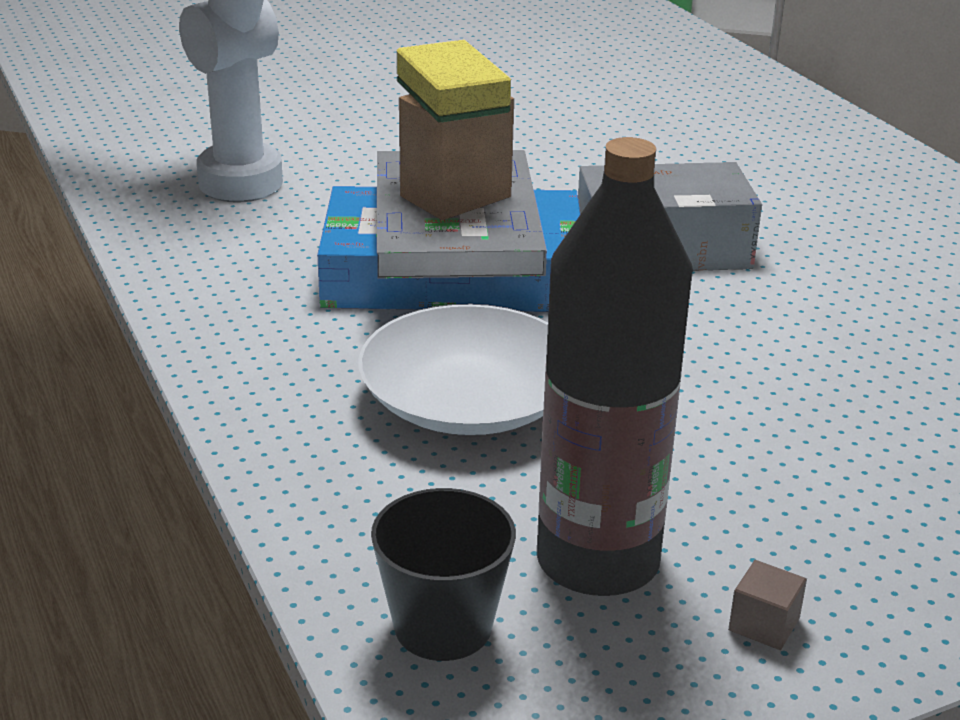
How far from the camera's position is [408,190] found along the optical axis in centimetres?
128.8

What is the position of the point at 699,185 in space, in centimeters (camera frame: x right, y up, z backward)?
(21.1, 16.8, -136.0)

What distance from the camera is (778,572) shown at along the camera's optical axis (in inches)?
36.64

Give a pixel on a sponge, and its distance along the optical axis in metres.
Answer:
[453, 80], 1.198 metres

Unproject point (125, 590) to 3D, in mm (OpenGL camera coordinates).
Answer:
(-592, -385, -2360)

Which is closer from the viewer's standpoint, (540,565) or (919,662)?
(919,662)

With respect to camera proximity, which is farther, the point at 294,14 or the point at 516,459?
the point at 294,14

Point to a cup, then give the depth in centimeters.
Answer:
(443, 549), 94.5 centimeters

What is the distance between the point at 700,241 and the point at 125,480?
157.6cm

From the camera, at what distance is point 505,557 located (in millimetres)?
872

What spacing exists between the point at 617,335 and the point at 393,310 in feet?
1.520

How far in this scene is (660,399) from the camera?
0.889 meters

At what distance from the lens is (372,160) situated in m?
1.566

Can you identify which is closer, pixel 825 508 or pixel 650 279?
pixel 650 279

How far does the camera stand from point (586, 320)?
0.855 m

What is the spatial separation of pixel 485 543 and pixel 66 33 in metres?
1.251

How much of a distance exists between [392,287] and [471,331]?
101mm

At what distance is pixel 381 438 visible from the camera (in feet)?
3.660

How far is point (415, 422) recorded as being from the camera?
3.571ft
